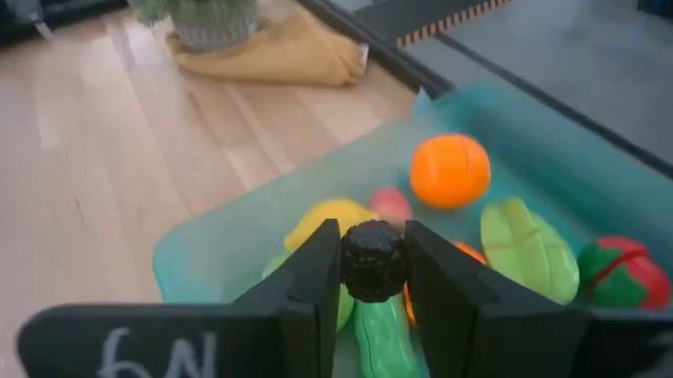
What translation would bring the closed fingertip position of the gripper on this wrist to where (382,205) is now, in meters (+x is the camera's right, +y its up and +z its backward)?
(0.021, 0.006, -0.120)

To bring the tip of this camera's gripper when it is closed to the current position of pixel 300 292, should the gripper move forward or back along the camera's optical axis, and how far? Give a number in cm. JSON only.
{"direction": "back", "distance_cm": 4.6}

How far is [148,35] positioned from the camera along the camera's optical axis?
0.438 m

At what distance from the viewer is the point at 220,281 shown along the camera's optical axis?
22.1cm

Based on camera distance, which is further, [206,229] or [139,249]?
[139,249]

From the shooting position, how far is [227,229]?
20.5 centimetres

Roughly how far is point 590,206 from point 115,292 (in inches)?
13.07

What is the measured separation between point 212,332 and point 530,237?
0.212m

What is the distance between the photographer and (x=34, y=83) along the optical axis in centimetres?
38.1

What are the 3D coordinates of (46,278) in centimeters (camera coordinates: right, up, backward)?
(-20.5, -6.6, -23.9)

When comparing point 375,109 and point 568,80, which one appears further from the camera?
point 568,80

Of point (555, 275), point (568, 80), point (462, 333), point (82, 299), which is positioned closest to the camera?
point (462, 333)

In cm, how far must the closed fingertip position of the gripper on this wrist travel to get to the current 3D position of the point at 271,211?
11.9

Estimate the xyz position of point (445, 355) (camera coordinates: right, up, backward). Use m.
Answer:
(0.024, -0.037, -0.073)

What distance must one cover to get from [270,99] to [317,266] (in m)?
0.304

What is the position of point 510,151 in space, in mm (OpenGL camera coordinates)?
(138, 27, -265)

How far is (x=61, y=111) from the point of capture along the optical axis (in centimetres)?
35.0

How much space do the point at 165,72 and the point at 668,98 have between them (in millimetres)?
2186

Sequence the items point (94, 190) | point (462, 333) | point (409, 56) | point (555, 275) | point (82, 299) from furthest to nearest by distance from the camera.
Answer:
point (409, 56) > point (94, 190) > point (82, 299) > point (555, 275) > point (462, 333)

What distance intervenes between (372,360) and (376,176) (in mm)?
130

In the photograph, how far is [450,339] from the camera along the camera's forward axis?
2.76 inches

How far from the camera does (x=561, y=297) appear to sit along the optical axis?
191mm

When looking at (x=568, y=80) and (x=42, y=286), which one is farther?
(x=568, y=80)

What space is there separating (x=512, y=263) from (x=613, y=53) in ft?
7.593

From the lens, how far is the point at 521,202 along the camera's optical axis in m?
0.220

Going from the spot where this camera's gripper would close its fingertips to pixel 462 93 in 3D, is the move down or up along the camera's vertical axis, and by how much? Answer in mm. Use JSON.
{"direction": "up", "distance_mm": 87}

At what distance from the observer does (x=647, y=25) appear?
6.521ft
